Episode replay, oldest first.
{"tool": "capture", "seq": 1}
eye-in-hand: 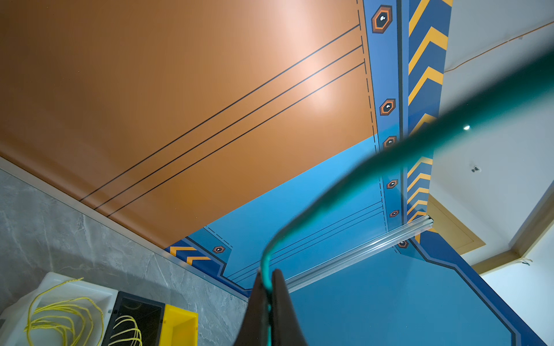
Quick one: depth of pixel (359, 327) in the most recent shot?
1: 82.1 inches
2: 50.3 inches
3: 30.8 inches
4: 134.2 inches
3
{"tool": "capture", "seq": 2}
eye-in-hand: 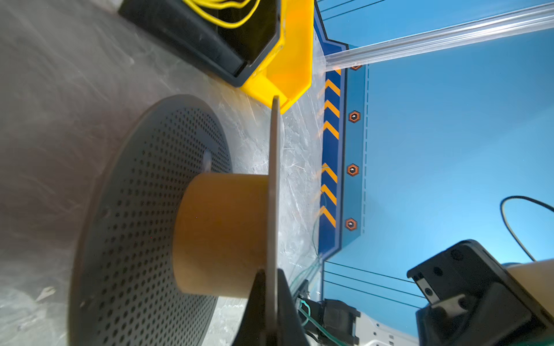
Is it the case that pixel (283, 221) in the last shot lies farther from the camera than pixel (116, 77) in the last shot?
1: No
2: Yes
2
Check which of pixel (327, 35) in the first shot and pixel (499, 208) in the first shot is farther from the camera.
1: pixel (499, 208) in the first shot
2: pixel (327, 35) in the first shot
1
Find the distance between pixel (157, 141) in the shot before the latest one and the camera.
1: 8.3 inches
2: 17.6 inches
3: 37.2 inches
2
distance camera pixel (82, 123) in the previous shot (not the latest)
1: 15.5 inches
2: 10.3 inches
1
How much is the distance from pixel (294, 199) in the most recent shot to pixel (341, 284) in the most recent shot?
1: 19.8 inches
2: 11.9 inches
1
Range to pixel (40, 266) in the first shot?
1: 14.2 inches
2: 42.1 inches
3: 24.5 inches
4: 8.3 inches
1
